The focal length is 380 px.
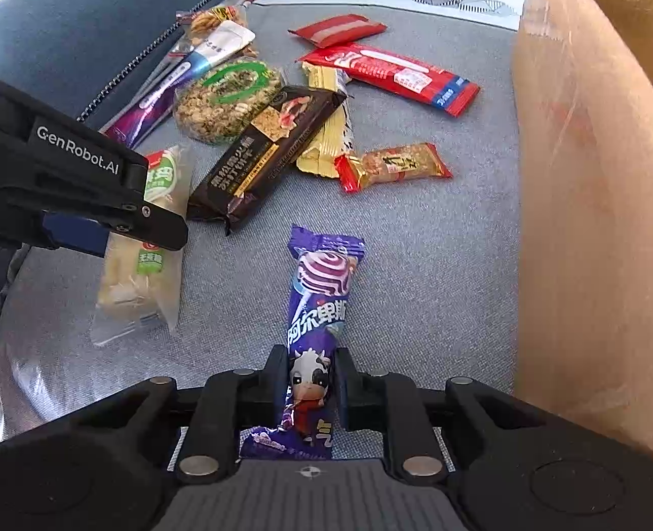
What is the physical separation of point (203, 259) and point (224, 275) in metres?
0.018

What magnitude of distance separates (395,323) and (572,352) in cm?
9.0

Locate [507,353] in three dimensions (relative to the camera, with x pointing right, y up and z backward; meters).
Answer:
(0.088, -0.042, -0.166)

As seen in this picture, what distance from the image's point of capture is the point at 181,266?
197 mm

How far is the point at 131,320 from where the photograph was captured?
0.611 feet

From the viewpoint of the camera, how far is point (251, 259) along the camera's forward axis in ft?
0.666

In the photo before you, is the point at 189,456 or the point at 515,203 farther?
the point at 515,203

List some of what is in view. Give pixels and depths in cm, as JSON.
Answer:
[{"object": "cardboard box", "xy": [619, 181], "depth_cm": 8.2}, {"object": "grey sofa cushion", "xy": [442, 252], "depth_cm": 19.6}]

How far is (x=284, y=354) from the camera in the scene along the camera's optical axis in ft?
0.388

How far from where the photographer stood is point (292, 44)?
0.313 m

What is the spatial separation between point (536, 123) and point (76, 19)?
13.75 inches

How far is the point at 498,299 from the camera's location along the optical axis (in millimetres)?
179

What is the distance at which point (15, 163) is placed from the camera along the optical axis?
0.239ft

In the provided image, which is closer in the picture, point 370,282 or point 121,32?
point 370,282

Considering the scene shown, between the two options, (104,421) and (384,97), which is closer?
(104,421)

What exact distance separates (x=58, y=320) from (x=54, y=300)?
0.055ft

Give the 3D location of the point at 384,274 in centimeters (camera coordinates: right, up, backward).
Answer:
(2.9, -0.5, -19.2)

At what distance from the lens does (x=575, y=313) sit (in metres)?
0.105
